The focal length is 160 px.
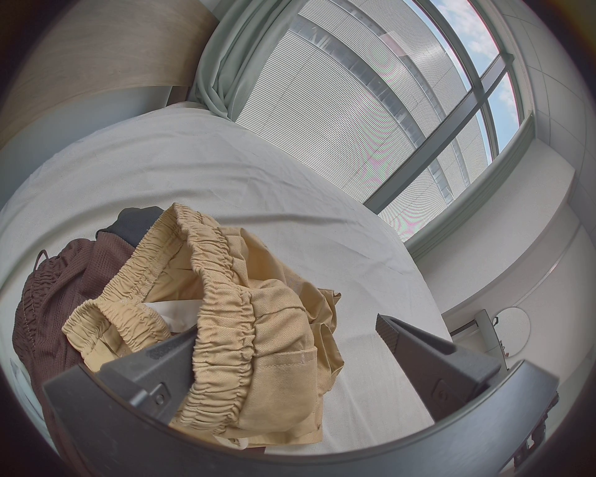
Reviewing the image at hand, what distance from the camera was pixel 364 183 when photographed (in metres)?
1.270

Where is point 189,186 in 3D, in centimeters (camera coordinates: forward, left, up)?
(28.3, 22.2, 10.7)

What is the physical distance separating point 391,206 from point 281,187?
124.2cm

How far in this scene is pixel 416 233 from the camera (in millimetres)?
1557

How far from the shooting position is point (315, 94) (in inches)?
29.80

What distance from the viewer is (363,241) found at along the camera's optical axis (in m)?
0.676

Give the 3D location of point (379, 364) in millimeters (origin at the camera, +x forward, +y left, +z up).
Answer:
(283, -188, -289)

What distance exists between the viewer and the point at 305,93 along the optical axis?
748 millimetres

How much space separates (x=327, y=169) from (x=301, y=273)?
40.51 inches

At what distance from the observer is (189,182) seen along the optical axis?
0.290 m

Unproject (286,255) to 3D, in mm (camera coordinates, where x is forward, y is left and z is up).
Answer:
(339, 21, -37)

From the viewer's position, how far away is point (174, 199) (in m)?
0.242

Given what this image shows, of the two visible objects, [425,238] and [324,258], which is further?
[425,238]

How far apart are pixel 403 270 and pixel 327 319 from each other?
0.785 metres

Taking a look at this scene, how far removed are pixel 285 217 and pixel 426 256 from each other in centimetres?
215.7

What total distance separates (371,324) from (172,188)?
54.0 centimetres

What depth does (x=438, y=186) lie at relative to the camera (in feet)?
3.945

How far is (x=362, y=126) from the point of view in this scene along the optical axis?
3.014 ft

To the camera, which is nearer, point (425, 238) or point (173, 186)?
point (173, 186)

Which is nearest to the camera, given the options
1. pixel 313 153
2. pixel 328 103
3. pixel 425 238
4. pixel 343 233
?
pixel 343 233

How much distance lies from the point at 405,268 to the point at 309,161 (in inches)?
38.07

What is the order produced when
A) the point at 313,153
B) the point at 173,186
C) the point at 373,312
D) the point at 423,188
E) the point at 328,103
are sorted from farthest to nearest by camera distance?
the point at 423,188 > the point at 313,153 > the point at 328,103 > the point at 373,312 > the point at 173,186

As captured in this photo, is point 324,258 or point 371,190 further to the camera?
point 371,190
